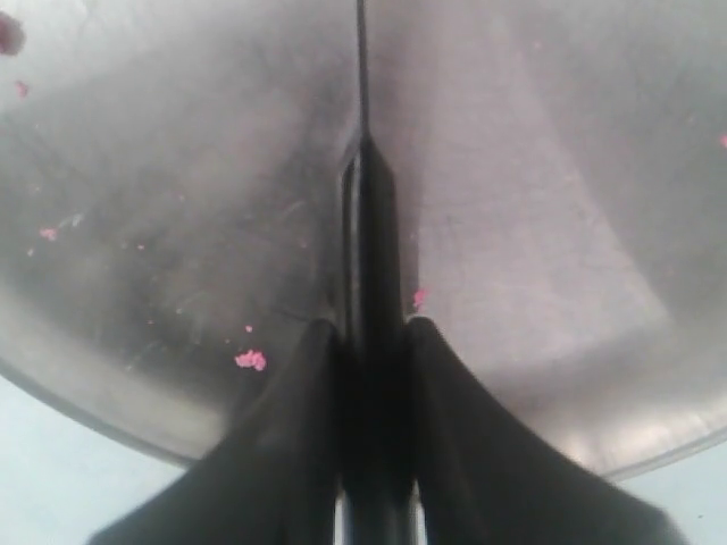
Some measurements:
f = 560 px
Input: Estimate the distance between the camera and the black knife at [370, 228]. A rough figure will do. Say it as you would aloud.
Output: Twelve centimetres
Input: I want to know how far the surface at [506, 359] is from the camera. A rough figure will do. Say it as you would aloud.
Output: Thirteen centimetres
Input: Give the depth of the surface at [549, 278] relative to the camera. A rough figure will do. Say it as you would aloud.
Output: Thirteen centimetres
Input: Guess how far the surface at [385, 128] is from the lens. A rough figure will do. Say it as you would aloud.
Output: Twelve centimetres
Input: Estimate the camera's range to the surface at [450, 413]. A rough figure will do. Say it as you would aloud.
Output: Eight centimetres
